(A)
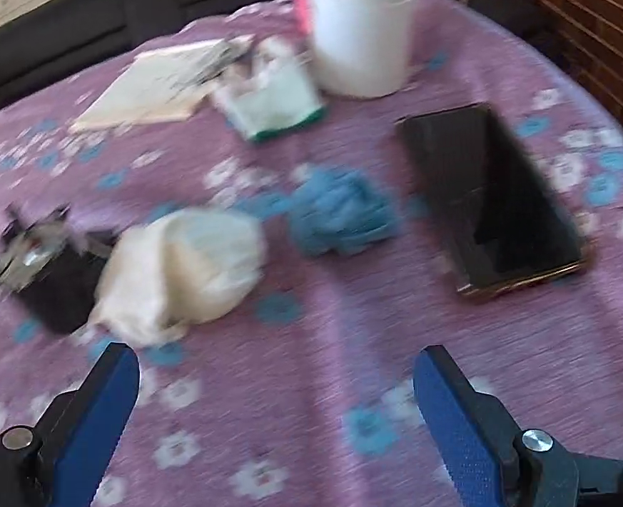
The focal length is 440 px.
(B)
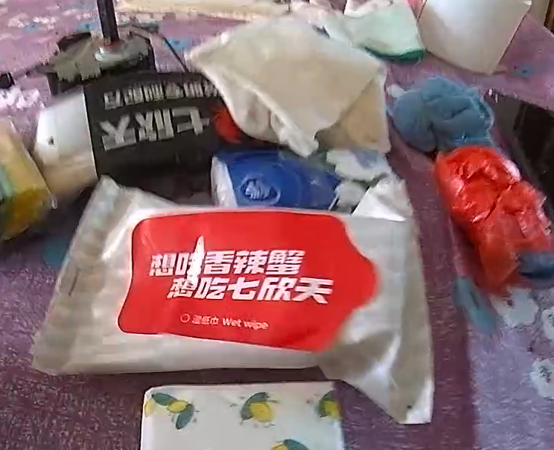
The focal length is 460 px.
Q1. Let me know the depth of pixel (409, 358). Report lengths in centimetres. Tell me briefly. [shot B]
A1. About 13 centimetres.

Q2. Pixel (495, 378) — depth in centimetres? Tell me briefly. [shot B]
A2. Approximately 15 centimetres.

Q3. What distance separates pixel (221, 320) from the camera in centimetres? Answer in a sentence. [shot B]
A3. Pixel (221, 320) sits about 13 centimetres away.

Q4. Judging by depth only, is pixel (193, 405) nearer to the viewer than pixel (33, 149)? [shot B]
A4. yes

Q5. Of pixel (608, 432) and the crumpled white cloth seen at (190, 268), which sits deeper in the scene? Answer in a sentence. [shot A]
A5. I'd go with the crumpled white cloth seen at (190, 268).

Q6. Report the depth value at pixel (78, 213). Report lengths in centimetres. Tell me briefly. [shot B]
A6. Around 20 centimetres.

